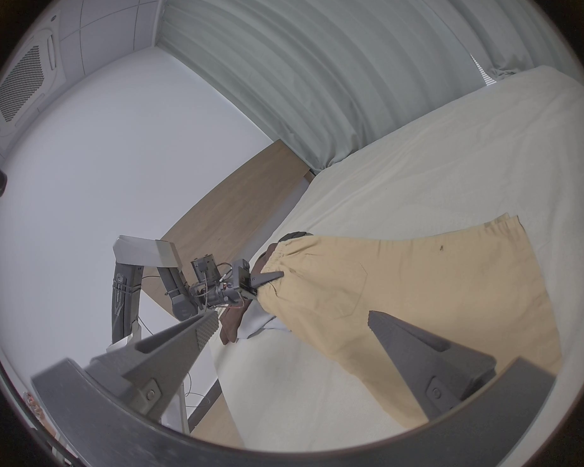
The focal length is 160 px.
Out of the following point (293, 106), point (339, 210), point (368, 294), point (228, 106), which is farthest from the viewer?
point (228, 106)

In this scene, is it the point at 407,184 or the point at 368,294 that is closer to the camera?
the point at 368,294

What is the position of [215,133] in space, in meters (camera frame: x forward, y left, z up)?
(1.109, 0.614, 0.799)

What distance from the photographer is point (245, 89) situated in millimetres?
1074

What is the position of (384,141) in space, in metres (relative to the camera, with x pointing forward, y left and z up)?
(0.815, -0.554, 0.546)

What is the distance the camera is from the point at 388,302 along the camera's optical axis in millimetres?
206

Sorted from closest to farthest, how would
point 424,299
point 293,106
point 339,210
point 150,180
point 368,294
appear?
point 424,299 → point 368,294 → point 339,210 → point 150,180 → point 293,106

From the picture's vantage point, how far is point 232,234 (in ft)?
3.255

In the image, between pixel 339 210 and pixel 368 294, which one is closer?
pixel 368 294

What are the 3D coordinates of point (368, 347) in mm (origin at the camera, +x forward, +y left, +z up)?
(177, -100, -150)

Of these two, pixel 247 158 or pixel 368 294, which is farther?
pixel 247 158

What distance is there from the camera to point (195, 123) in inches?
40.66

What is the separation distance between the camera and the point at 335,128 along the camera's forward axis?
3.462ft

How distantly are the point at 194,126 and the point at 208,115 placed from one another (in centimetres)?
18.0

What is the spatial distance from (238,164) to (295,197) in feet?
1.678

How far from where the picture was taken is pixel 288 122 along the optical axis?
3.918ft

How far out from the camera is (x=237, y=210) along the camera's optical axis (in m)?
1.038

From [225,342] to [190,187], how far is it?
3.081 feet

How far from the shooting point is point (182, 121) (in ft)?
3.199

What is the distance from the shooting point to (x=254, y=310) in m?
0.451

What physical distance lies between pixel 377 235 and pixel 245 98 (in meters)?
1.511

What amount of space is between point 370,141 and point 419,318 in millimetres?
1210

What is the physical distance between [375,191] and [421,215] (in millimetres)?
233
